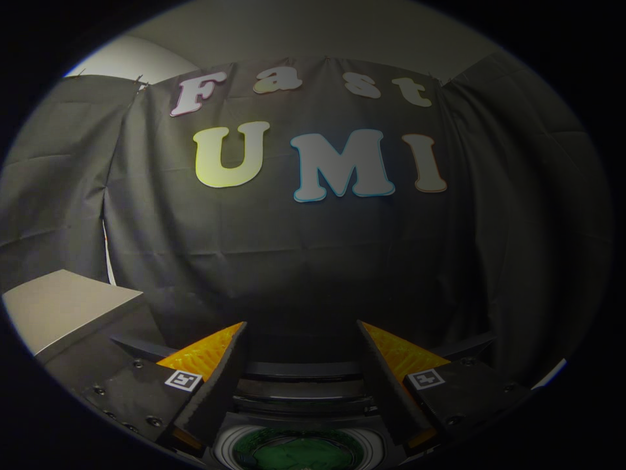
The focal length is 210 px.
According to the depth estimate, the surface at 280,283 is 729 millimetres from the camera.
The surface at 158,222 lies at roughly 673 millimetres from the camera.
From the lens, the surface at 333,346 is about 743 millimetres away.
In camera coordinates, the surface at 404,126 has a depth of 732 millimetres.
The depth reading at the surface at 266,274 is 729 millimetres.
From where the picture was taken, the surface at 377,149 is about 716 millimetres away.
